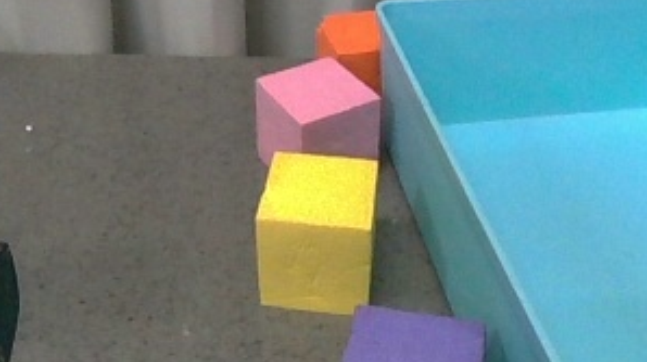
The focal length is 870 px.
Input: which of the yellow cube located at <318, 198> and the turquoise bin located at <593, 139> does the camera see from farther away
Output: The turquoise bin.
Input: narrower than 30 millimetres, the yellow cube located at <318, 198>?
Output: No.
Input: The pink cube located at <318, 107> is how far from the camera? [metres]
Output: 0.529 metres.
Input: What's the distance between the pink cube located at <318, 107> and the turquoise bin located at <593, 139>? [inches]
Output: 8.4 inches.
